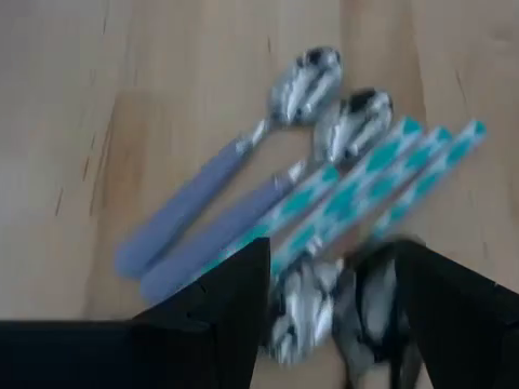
Toward the shiny bowl at <300, 313>, the teal-patterned spoons at <391, 178> must move in the image in this vertical direction: down.
Looking at the gripper, you'd find the teal-patterned spoons at <391, 178> off to the right in this shot.
The gripper backs away from the shiny bowl at <300, 313> by moving to the right.
